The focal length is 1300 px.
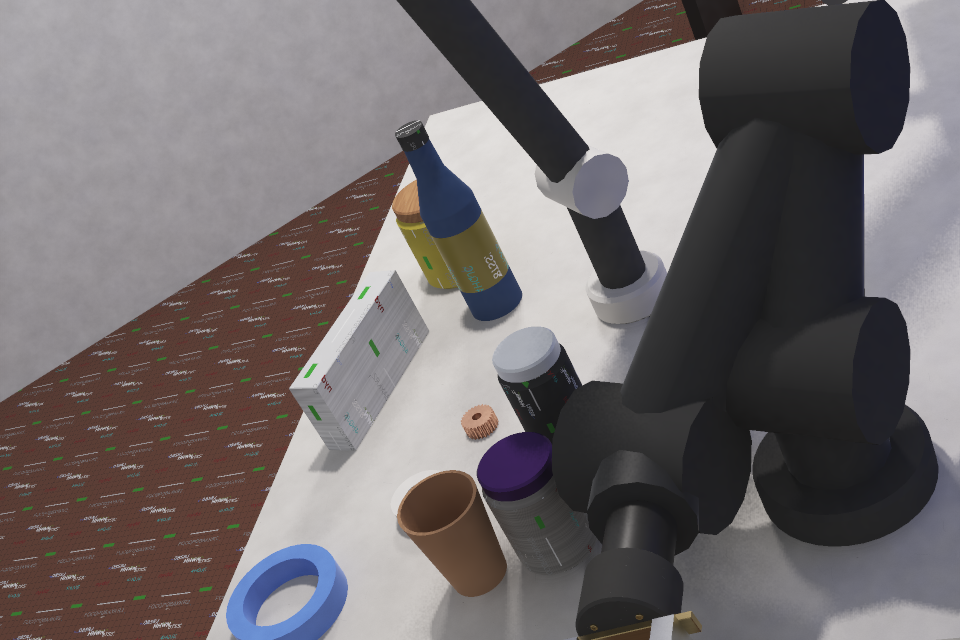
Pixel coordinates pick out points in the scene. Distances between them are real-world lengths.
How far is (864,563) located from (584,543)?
0.224 m

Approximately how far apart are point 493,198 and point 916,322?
2.032ft

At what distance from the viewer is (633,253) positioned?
4.186ft

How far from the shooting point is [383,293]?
1.366m

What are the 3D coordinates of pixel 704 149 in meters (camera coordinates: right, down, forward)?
(0.259, -0.197, 1.496)

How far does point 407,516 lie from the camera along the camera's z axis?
1.077 m

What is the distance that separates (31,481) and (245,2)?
1.365 m

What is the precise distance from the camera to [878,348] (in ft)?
2.987

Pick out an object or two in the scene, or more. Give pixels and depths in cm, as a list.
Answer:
- gear (479, 421): 124.8 cm

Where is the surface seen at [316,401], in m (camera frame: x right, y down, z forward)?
(-0.162, 0.081, 1.285)

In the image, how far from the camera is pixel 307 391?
1279 mm

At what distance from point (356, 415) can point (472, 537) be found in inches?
12.04

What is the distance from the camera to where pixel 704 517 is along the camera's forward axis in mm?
938

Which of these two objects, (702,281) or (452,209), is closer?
(702,281)

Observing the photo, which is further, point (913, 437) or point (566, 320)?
point (566, 320)

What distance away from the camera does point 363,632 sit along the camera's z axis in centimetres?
111.2

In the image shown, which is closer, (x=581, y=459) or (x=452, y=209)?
(x=581, y=459)

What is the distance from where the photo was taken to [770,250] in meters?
0.914
